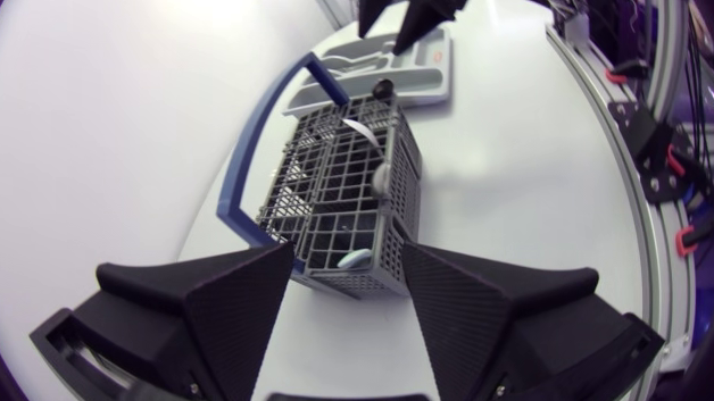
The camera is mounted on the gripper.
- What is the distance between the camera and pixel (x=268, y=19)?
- 83.5cm.
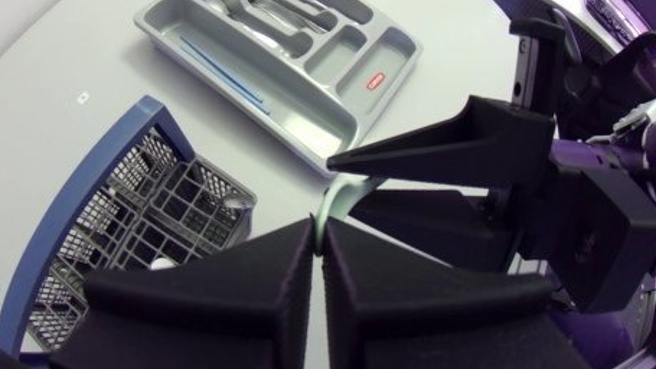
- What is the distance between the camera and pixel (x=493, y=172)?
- 11.9cm.
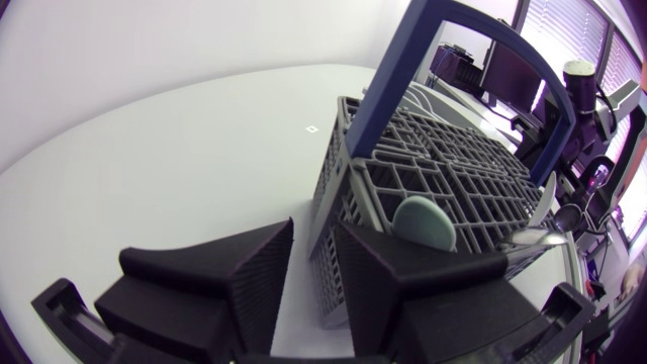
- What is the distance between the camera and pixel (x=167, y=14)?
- 28.6cm.
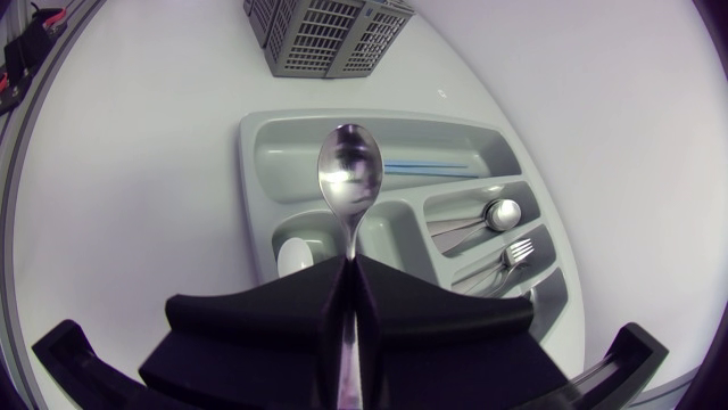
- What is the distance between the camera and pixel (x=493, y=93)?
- 59.2cm.
